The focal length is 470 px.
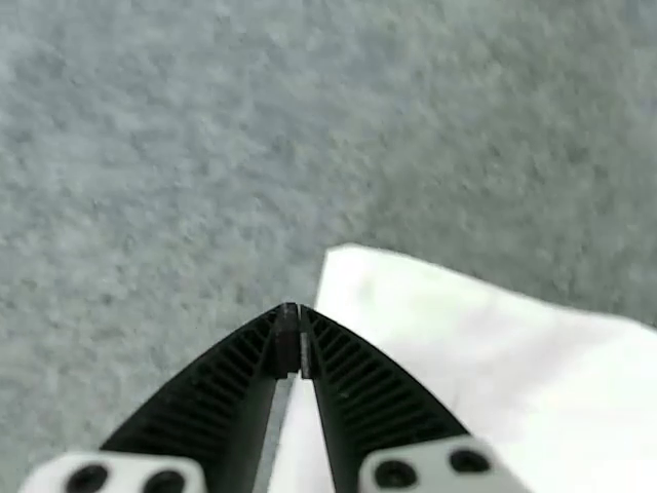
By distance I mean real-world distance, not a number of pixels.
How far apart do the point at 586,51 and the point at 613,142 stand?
0.118ft

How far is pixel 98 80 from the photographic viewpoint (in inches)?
6.41

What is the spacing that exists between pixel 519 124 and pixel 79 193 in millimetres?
166

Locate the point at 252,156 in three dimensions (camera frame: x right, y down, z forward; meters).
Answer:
(-0.024, -0.031, 0.171)

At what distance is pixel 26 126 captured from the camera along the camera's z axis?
16.4 cm

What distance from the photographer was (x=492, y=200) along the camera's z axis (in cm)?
18.4

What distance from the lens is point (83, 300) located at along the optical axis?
0.179 metres

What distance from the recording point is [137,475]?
71 mm

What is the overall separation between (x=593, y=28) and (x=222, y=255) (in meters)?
0.160

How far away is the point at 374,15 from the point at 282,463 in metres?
0.182

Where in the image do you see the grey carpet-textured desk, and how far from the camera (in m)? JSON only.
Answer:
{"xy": [155, 155], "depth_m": 0.169}

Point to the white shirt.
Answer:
(493,370)

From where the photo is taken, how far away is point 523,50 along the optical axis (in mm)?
172

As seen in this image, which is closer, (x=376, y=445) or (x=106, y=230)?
(x=376, y=445)

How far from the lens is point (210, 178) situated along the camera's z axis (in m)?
0.172

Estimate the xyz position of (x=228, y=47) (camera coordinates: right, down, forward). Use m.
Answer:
(-0.031, -0.067, 0.163)

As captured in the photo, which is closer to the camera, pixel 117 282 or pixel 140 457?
pixel 140 457

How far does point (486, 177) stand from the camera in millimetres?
181

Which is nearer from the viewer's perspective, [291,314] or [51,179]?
[291,314]
